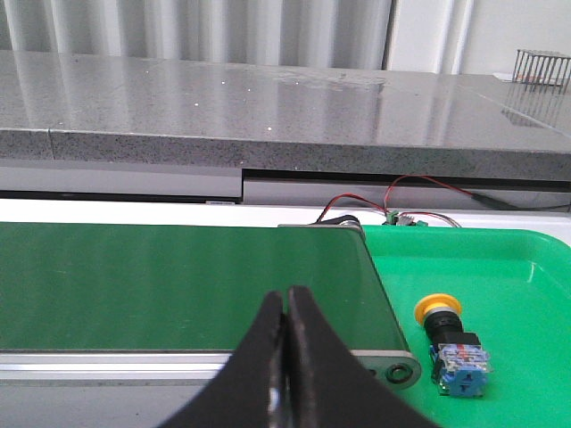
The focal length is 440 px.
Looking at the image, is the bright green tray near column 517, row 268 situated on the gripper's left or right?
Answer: It's right for the bright green tray.
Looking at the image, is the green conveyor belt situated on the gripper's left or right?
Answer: It's left for the green conveyor belt.
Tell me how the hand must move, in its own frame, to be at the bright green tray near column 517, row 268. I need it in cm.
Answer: The gripper should go 24.4 cm right, 15.9 cm down and 32.0 cm forward.
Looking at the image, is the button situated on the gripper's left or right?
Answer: It's right for the button.
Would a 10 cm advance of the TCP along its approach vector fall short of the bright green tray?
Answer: yes
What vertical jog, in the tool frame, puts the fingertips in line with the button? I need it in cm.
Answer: Go 13.9 cm down.
